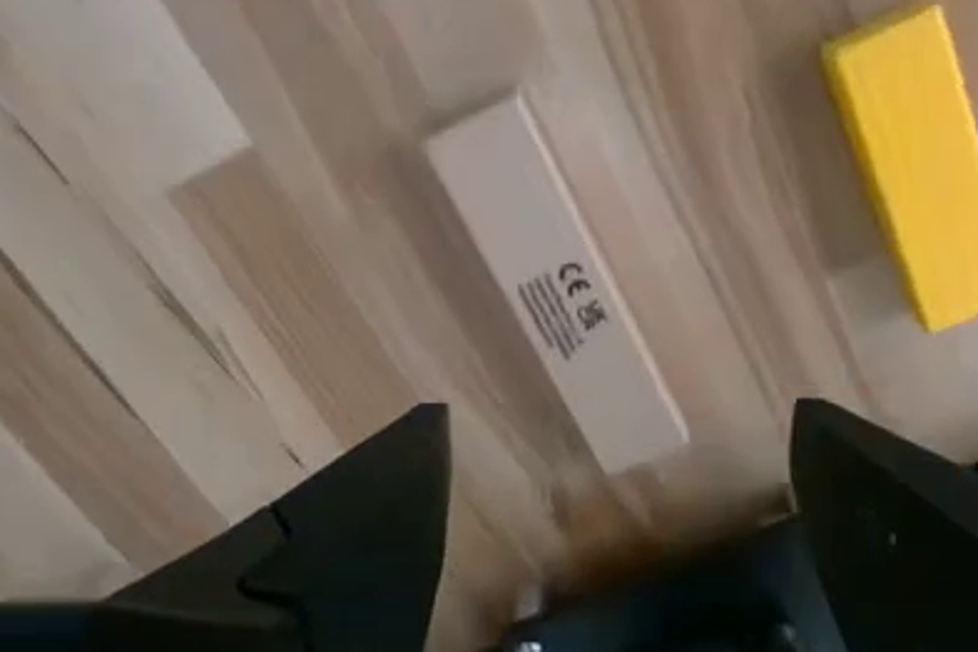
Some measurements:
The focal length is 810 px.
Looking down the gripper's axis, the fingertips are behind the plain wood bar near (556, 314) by 13.9 cm.
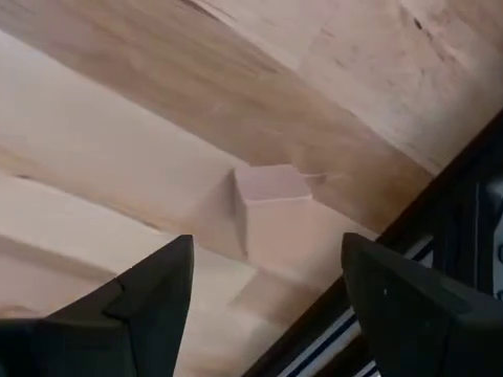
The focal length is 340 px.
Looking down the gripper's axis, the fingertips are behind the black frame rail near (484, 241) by 3.4 cm.
